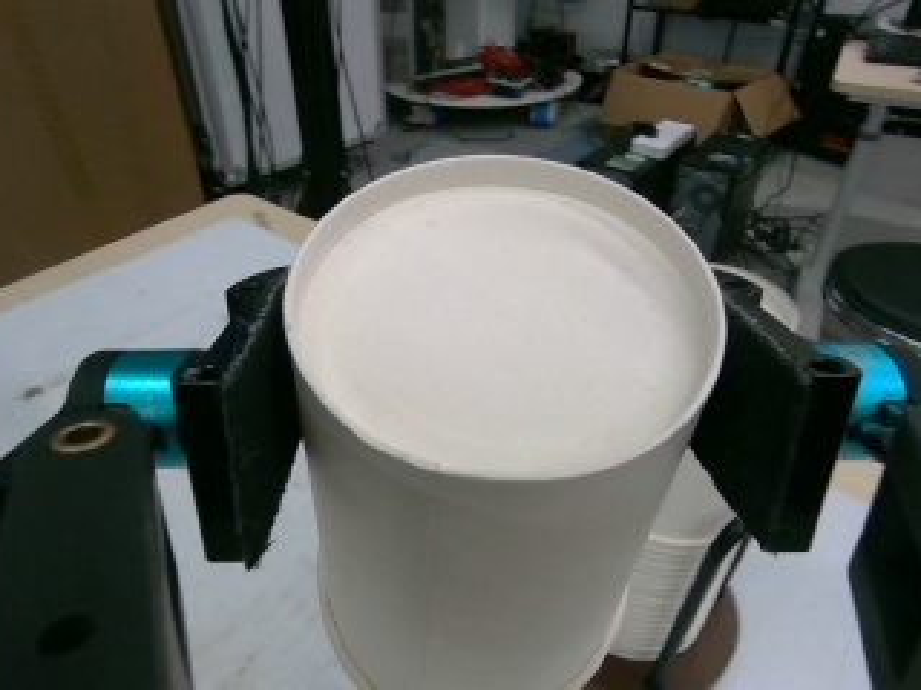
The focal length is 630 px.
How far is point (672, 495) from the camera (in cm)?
22.9
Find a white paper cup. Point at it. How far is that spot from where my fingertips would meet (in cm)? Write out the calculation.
Where the fingertips would meet: pixel (485, 392), depth ~ 11.2 cm
White paper cup: pixel (507, 320), depth ~ 8.9 cm
Forward = object depth - fingertip depth = 8.9 - 11.2 = -2.3 cm
Right of the fingertips ~ 0.1 cm
Down from the fingertips ~ -1.2 cm
Distance = sqrt(forward**2 + right**2 + down**2) = sqrt((-2.3)**2 + 0.1**2 + (-1.2)**2) = 2.6 cm
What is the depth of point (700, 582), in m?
0.24
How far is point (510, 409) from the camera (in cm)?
8.0
